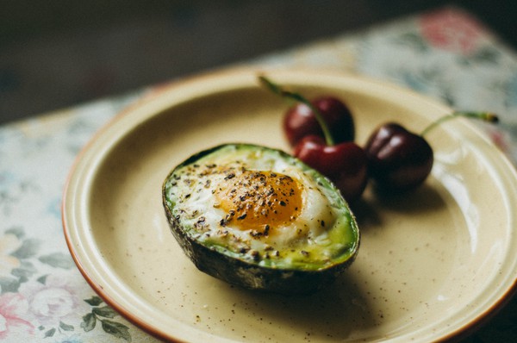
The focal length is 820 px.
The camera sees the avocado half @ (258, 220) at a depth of 14.1 inches.
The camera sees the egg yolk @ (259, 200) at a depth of 14.4 inches.
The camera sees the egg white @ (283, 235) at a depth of 13.9 inches.
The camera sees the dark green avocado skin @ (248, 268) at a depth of 13.5 inches.
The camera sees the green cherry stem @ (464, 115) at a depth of 16.6 inches.
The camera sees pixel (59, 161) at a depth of 18.3 inches.
